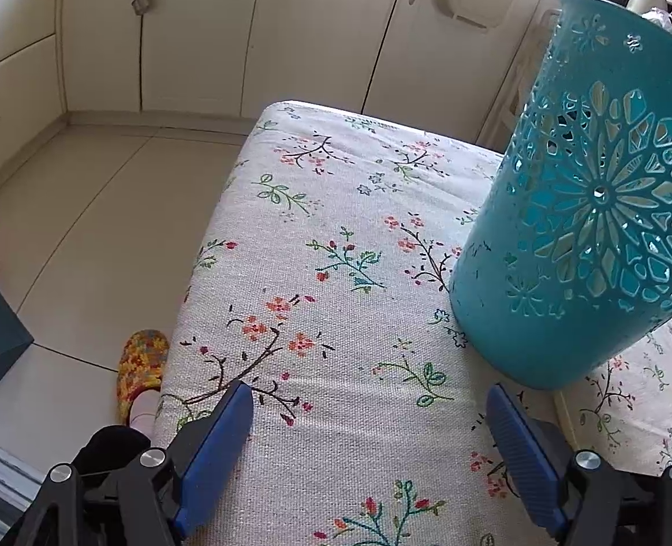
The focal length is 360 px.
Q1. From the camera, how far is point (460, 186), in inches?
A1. 10.5 inches

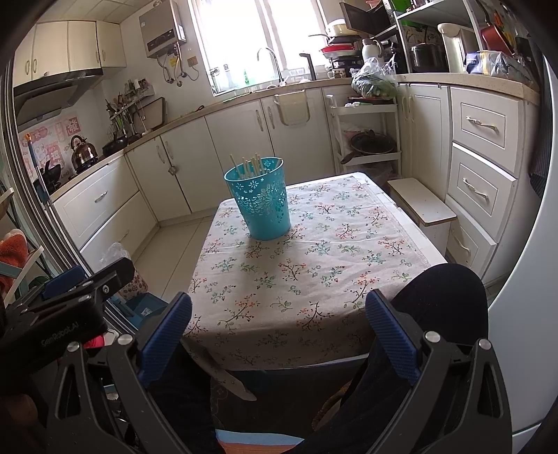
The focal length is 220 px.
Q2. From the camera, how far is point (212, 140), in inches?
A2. 49.9 inches

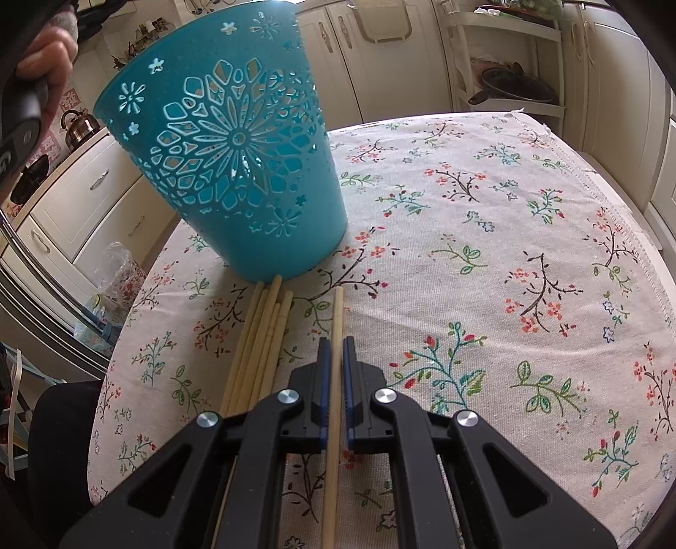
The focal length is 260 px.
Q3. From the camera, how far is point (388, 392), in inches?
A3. 3.1 inches

